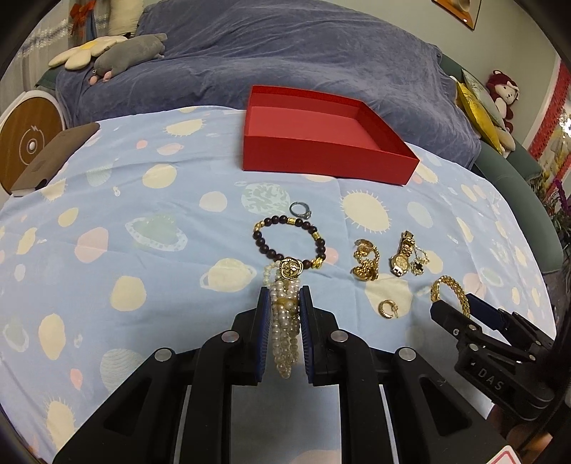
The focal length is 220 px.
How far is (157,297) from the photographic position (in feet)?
0.484

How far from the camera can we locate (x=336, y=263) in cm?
19.7

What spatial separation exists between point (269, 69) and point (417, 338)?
0.901 m

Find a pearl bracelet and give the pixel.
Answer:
(284, 332)

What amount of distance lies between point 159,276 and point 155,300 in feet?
0.069

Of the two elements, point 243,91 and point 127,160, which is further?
point 243,91

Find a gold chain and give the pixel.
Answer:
[366,261]

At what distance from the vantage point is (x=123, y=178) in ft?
0.707

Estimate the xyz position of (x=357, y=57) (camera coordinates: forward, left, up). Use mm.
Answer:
(841, -381, 984)

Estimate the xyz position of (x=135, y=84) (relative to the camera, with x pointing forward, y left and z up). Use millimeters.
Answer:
(563, 614, 629)

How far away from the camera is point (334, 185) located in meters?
0.265

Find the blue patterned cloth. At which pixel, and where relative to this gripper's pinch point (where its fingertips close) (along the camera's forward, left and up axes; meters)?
(143, 221), offset (0.055, 0.142, 0.053)

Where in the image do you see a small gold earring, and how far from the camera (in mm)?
(387, 309), 176 mm

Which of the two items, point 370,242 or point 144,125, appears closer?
point 370,242

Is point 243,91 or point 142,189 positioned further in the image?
point 243,91

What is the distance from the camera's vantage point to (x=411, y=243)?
0.727ft

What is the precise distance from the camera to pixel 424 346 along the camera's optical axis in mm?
157

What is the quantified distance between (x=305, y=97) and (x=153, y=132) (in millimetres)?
293

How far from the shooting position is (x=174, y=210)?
0.663 feet

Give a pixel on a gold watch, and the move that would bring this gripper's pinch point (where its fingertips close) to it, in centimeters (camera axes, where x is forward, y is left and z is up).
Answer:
(402, 255), offset (8.1, -12.2, 1.8)

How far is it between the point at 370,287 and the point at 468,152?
3.902 ft

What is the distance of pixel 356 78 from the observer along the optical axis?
0.777 m

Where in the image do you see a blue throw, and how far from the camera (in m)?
[303,54], 0.811 m
